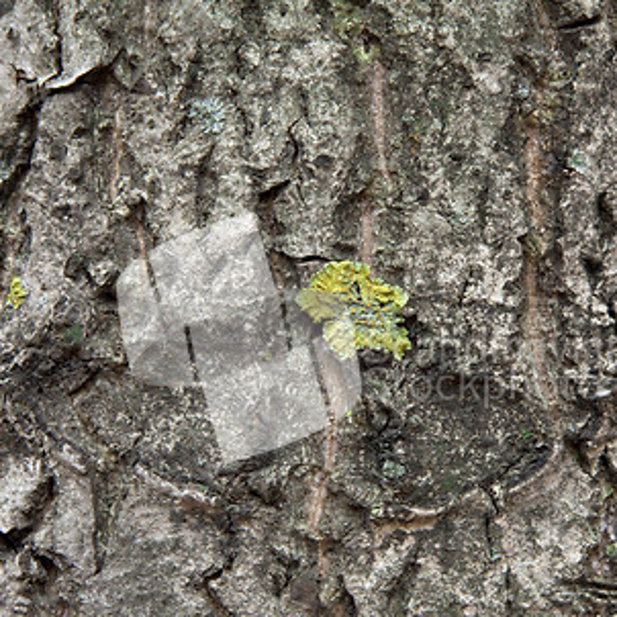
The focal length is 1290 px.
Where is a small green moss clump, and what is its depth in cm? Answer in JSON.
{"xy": [356, 309], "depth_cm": 32.9}
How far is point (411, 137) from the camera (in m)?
0.328
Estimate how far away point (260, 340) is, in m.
0.332
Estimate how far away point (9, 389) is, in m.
0.340
